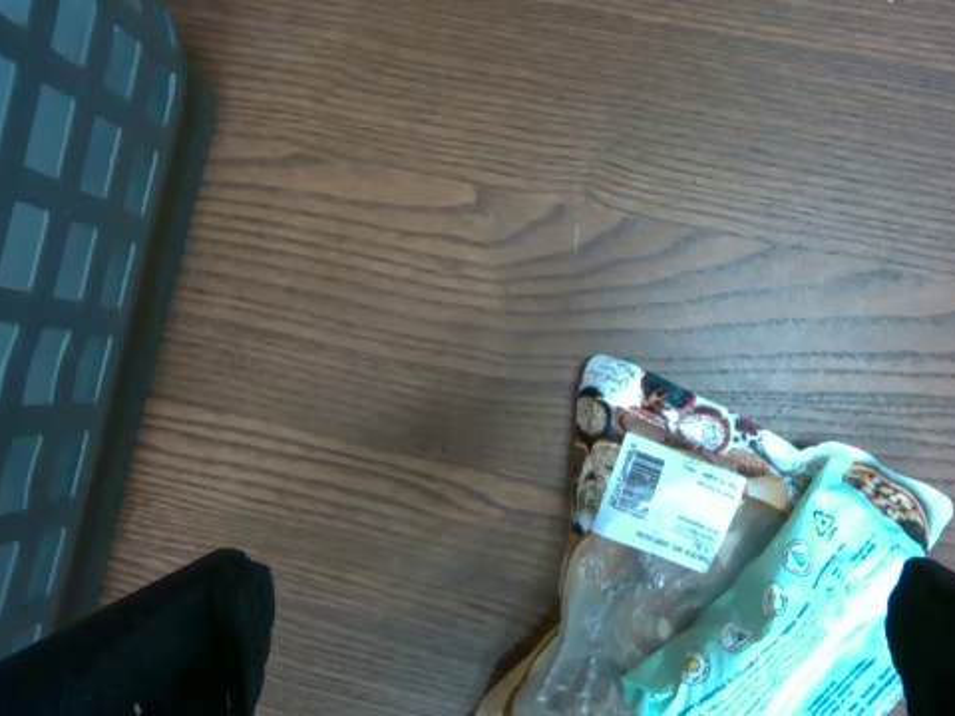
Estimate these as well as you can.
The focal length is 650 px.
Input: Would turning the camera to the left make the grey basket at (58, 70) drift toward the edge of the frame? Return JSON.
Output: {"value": "no"}
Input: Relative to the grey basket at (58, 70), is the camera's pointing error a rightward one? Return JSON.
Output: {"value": "yes"}
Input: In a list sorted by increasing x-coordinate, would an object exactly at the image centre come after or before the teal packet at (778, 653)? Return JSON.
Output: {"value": "before"}
